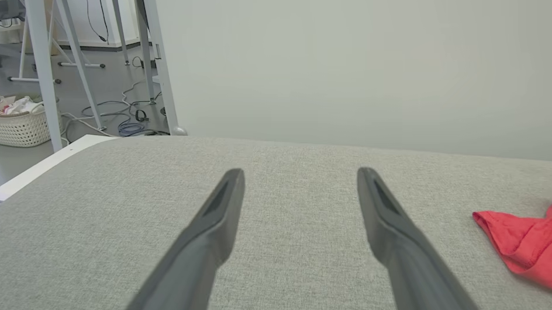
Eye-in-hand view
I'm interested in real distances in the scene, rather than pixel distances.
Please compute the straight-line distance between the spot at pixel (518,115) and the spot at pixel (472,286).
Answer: I get 522 mm.
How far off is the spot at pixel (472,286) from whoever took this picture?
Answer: I'd estimate 219 mm.
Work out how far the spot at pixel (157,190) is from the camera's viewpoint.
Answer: It's 336 mm away.
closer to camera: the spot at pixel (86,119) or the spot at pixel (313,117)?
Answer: It's the spot at pixel (313,117).
